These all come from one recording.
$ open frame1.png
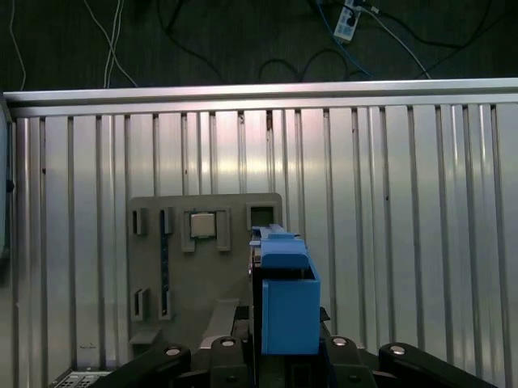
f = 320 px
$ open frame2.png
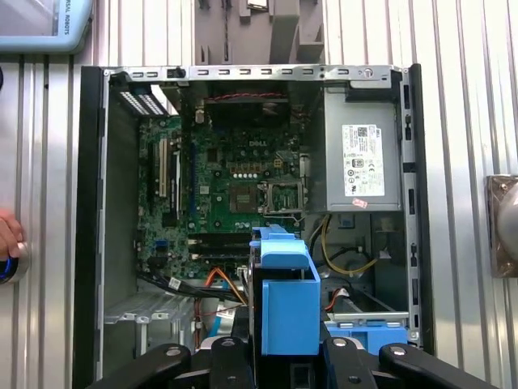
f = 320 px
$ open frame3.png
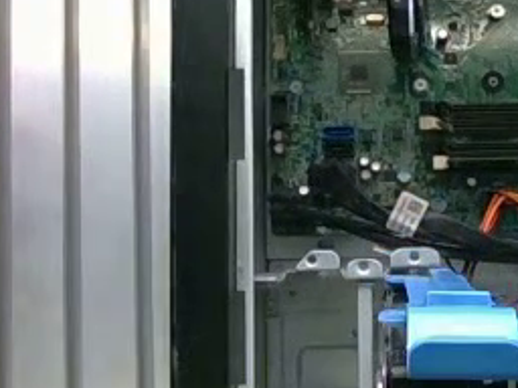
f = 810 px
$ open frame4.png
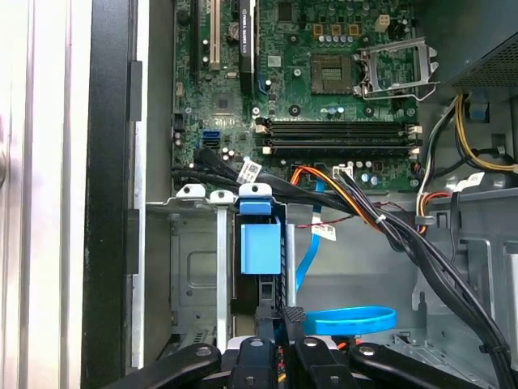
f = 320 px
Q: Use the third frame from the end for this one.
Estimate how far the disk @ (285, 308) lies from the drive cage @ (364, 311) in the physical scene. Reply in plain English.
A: The vector from the drive cage @ (364, 311) to the disk @ (285, 308) has a length of 28.4 cm.
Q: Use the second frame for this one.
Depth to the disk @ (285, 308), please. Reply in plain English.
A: The distance between the camera and the disk @ (285, 308) comes out to 11.3 cm.
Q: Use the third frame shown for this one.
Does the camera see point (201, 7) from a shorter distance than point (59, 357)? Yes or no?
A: yes
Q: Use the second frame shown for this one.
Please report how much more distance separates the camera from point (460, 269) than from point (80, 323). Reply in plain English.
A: Relative to the camera, point (460, 269) is deeper than point (80, 323) by 18.1 cm.
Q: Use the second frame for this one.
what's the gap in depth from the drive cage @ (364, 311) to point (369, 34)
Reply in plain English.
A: How much farther point (369, 34) is than the drive cage @ (364, 311) from the camera: 16.4 cm.
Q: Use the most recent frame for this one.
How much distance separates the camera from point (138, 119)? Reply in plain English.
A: From the lens, point (138, 119) is about 16.2 cm away.
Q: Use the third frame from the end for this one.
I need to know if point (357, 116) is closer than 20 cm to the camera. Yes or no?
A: no
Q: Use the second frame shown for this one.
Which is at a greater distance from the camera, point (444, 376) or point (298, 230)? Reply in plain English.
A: Of point (444, 376) and point (298, 230), the one with the larger depth is point (298, 230).
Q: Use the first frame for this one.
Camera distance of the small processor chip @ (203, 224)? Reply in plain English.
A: Along the camera's viewing axis, the small processor chip @ (203, 224) is 42.6 cm out.
